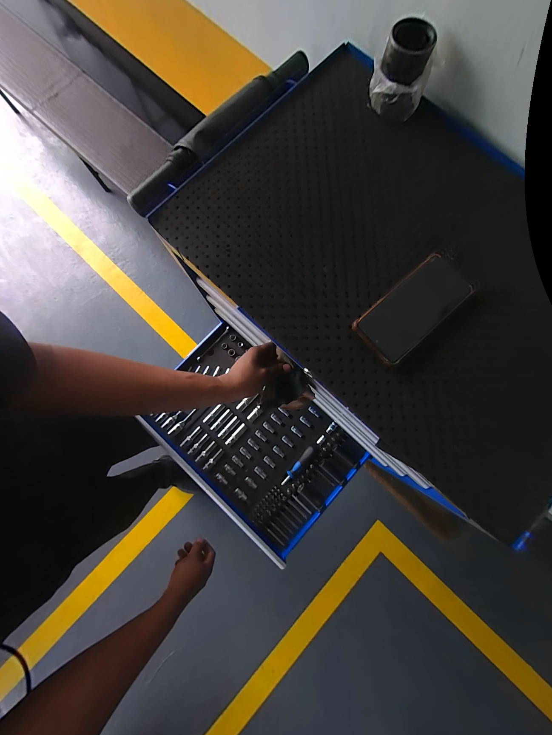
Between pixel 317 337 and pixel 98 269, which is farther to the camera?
pixel 98 269

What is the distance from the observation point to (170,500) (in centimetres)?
114.1

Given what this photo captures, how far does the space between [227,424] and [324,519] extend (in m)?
0.941

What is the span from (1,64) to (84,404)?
177.0 centimetres

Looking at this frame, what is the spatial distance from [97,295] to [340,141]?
4.574 ft

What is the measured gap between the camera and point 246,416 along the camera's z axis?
0.694m

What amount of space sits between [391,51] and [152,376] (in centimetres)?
56.0

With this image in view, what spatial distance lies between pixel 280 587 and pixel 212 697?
46.1 cm

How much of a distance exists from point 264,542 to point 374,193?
817 millimetres

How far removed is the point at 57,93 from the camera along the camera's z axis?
96.9 centimetres

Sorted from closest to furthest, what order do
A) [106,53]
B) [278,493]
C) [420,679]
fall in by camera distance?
[278,493] < [106,53] < [420,679]

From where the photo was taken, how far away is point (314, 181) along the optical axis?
1.189 ft

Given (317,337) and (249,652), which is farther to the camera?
(249,652)

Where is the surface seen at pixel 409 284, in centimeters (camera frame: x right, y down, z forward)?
(18.9, -11.7, 33.6)

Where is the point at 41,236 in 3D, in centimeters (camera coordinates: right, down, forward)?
(-131.3, -73.1, 132.8)

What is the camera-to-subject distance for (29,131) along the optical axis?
134.7 cm

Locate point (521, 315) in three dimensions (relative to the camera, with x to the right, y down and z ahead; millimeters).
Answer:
(342, -73, 331)

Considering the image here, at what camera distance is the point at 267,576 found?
121.4 centimetres

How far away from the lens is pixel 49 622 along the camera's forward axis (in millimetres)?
949

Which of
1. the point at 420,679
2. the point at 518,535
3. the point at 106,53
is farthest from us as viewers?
the point at 420,679

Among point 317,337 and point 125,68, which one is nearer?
point 317,337

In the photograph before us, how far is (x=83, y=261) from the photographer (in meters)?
1.307

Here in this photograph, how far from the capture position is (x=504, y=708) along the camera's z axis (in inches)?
41.08
